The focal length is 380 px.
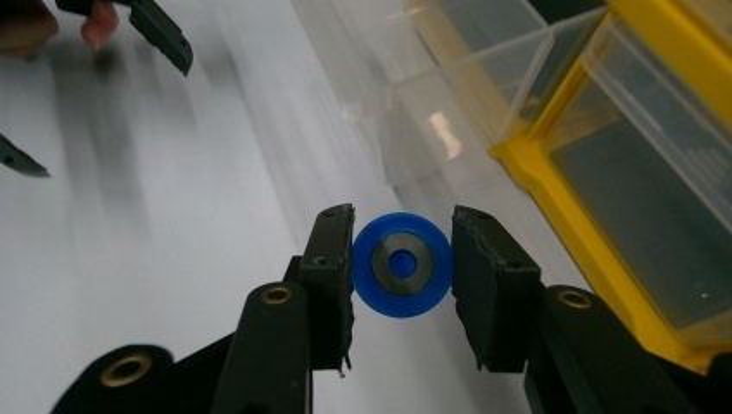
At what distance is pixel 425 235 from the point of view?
8.6 cm

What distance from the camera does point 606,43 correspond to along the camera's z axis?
0.14 meters

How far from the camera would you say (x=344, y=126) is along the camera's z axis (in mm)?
240

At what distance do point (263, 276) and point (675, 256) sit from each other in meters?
0.19

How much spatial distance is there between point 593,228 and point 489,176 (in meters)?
0.06

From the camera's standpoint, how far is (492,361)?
0.243ft

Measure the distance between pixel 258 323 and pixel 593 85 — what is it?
167 mm

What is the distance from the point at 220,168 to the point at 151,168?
0.04m

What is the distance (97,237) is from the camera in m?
0.21

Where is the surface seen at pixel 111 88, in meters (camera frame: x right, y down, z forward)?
(-0.176, -0.082, 0.259)

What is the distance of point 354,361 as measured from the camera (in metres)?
0.18

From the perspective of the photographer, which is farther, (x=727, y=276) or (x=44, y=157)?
(x=44, y=157)

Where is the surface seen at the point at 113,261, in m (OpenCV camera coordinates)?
(-0.142, 0.031, 0.209)

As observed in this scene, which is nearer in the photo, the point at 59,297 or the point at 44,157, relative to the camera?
the point at 59,297

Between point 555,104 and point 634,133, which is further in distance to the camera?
point 555,104

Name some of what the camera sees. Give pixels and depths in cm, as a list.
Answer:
- blue wheel (401, 264): 8.5 cm

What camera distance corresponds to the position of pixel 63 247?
214 millimetres

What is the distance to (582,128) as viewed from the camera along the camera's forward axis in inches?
6.87
